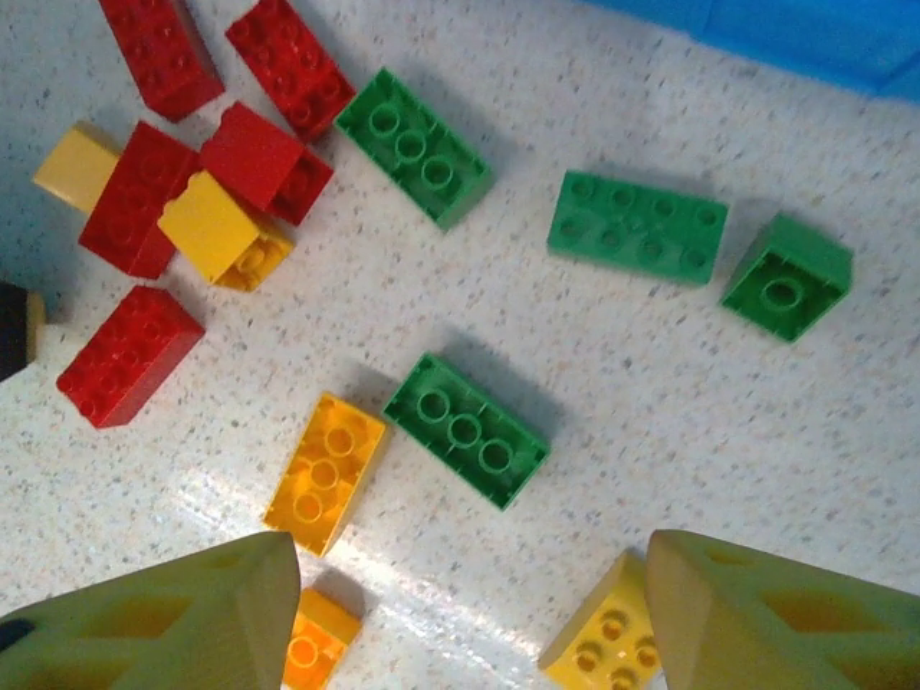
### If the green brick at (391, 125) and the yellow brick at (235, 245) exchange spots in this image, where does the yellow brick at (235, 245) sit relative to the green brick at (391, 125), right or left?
right

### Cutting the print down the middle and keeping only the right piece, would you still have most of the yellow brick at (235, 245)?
no

